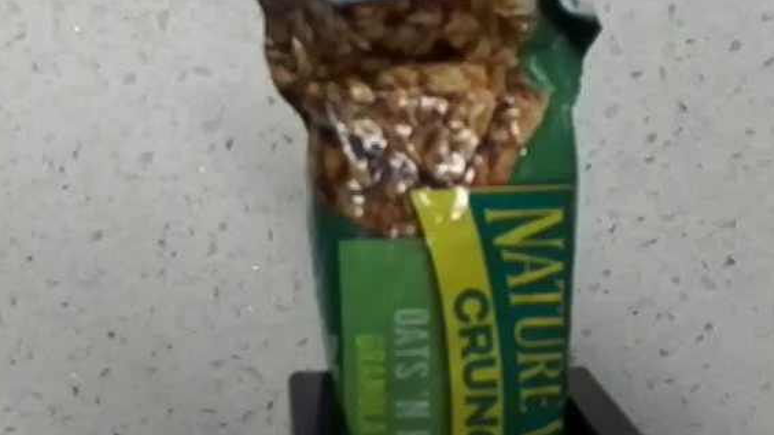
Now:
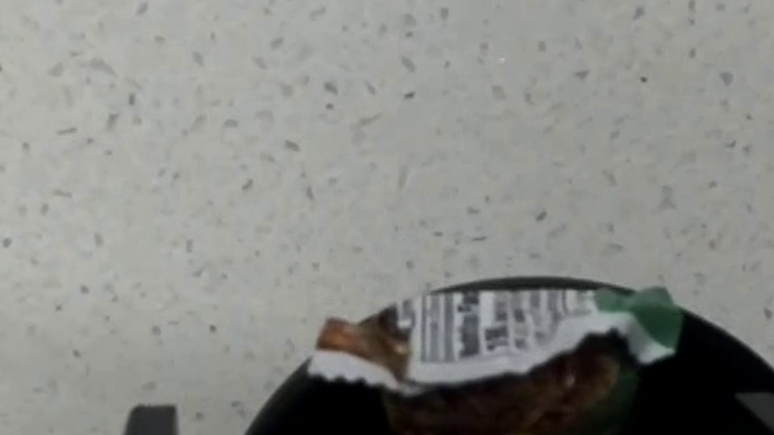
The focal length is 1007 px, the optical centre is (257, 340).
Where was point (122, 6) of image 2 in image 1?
[263, 344]
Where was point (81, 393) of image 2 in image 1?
out of view
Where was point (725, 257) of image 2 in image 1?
out of view
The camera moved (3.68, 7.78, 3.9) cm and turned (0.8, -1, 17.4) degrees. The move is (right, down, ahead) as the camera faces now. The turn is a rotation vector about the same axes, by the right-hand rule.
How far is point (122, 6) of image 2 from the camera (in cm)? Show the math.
Same point in image 1: (263, 344)
Lens distortion: small
Corrected for the turn = (263, 344) rotated by (-0.8, 1, -17.4) degrees = (283, 353)
Disparity in y = 353 - 6 = 347 px
Pixels from centre = 353 - 340 = 13 px
Depth = (focal length * move down - pixels from centre * move ahead) / disparity = (1007 * 7.78 - 13 * 3.9) / 347 = (7834.46 - 50.7) / 347 = 7783.76 / 347 = 22.4 cm
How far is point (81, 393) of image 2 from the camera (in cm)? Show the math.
Same point in image 1: out of view, so can't triangulate
Estimated depth ≈ 25.0 cm
